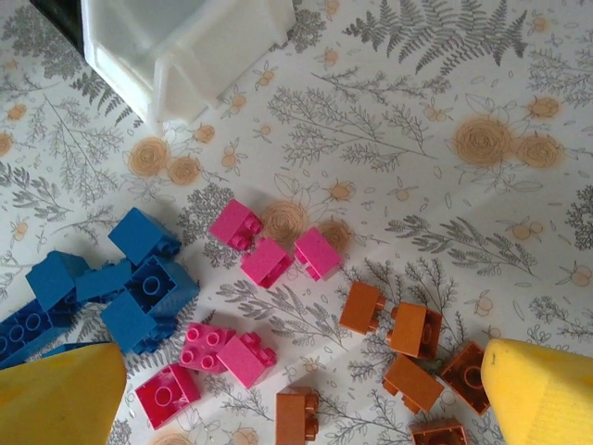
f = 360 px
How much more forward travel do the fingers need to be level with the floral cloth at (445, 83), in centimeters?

25.7 centimeters

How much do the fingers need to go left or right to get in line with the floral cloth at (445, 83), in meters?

right: 0.125 meters

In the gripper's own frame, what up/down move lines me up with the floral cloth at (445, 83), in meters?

up: 0.049 meters

